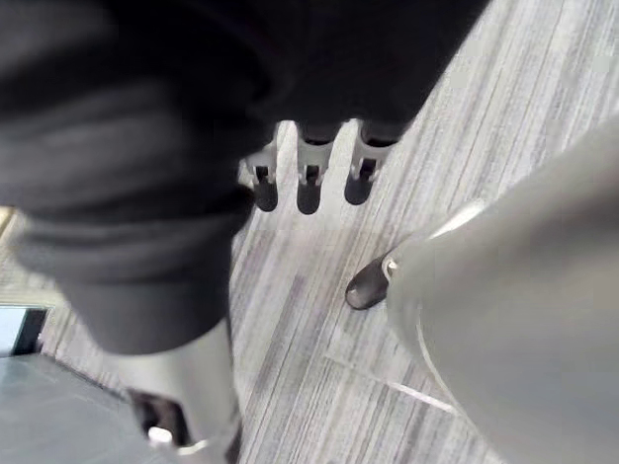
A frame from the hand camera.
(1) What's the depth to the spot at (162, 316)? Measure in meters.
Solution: I'd say 0.060 meters.
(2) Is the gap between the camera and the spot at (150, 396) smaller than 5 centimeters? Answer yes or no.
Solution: No
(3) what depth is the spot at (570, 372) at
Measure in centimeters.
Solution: 10.5 centimeters or so.
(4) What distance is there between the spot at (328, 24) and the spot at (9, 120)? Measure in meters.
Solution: It comes to 0.045 meters.
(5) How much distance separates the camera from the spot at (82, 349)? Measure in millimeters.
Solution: About 672 millimeters.
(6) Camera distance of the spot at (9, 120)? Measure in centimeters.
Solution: Looks like 3.7 centimeters.
